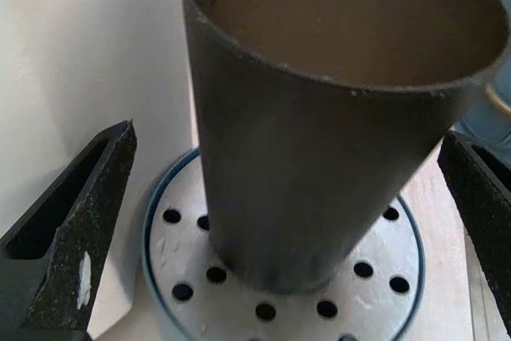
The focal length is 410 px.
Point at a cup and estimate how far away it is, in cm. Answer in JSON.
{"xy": [312, 173], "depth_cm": 9.7}
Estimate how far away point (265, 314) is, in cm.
16.3
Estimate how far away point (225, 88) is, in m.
0.09
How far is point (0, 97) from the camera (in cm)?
8.9
